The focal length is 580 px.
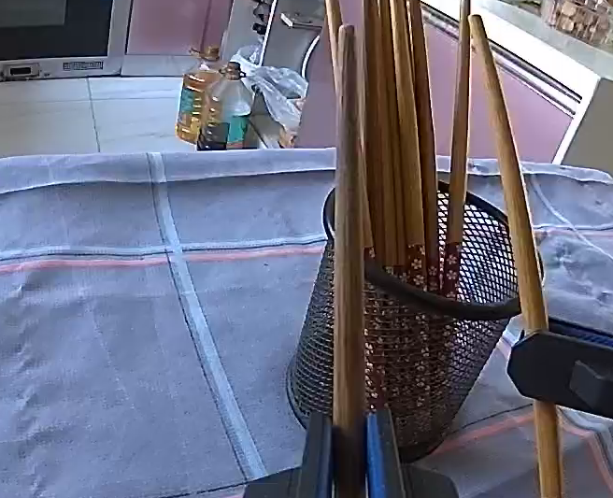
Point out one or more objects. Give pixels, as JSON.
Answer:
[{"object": "plain brown chopstick", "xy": [351, 238]}, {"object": "black mesh cup", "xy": [414, 331]}]

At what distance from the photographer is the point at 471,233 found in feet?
0.82

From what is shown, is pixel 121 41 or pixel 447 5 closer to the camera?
pixel 447 5

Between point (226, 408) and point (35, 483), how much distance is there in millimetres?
91

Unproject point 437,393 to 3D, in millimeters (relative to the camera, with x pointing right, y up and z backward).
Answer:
(51, -57, -218)

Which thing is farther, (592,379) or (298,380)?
(298,380)

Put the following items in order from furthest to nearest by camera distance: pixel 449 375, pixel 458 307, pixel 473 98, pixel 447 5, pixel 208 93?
pixel 208 93 → pixel 447 5 → pixel 473 98 → pixel 449 375 → pixel 458 307

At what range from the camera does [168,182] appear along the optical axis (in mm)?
366

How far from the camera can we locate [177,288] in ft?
0.99

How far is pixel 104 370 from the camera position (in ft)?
0.81

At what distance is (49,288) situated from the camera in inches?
10.84

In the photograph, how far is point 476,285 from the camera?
246 millimetres

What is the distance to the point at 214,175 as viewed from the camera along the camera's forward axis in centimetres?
38.2

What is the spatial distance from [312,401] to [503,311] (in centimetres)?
9.5

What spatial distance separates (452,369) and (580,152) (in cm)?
66.9

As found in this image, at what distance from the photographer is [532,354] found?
0.15 m

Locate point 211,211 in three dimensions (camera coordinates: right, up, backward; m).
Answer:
(-0.060, 0.024, -0.360)
